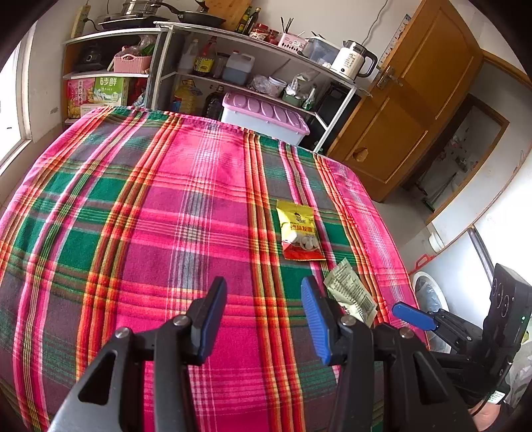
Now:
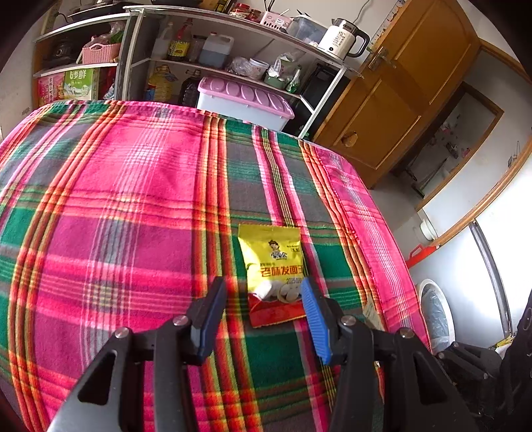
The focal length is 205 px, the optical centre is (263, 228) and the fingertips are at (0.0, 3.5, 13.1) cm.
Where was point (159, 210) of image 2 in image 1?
[224, 190]
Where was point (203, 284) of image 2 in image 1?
[255, 234]
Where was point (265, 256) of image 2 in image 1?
[292, 219]
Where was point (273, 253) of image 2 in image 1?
[297, 218]
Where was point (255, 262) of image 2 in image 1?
[287, 221]
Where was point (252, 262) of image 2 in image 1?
[285, 221]
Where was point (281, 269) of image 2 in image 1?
[302, 227]
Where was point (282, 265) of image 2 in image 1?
[302, 225]
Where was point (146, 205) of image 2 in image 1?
[215, 186]
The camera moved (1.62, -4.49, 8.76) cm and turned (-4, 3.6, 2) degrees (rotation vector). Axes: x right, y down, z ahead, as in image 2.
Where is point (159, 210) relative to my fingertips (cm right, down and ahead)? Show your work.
Match in image 1: (224, 190)
Lens distortion: too large to triangulate
Depth ≈ 13.8 cm
Right of the camera ≈ -7.7 cm
Down from the camera ≈ -1.3 cm
From the fingertips = (right, down, depth) - fingertips = (-7.7, -1.3, 13.8) - (0.0, 3.5, 13.1) = (-7.7, -4.8, 0.7) cm
Between the fingers? no
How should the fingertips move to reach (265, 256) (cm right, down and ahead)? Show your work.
Match in image 1: (292, 219)
Lens distortion: small
With the camera's turn undone = (292, 219) rotated by (4, -3.6, -2) degrees = (279, 204)
Disparity in y = 204 - 256 = -52 px
Pixels from centre = 204 - 228 = -24 px
Depth = (focal length * move down - pixels from centre * move ahead) / disparity = (205 * (-4.49) - (-24) * 8.76) / (-52) = (-920.45 - (-210.24)) / (-52) = -710.21 / (-52) = 13.7 cm
Right of the camera = (x - centre x) * depth / focal length = (265 - 263) * 13.7 / 205 = 0.1 cm
Down from the camera = (y - centre y) * depth / focal length = (256 - 228) * 13.7 / 205 = 1.9 cm
From the fingertips = (right, down, depth) - fingertips = (0.1, 1.9, 13.7) - (0.0, 3.5, 13.1) = (0.1, -1.6, 0.6) cm
Between the fingers? maybe
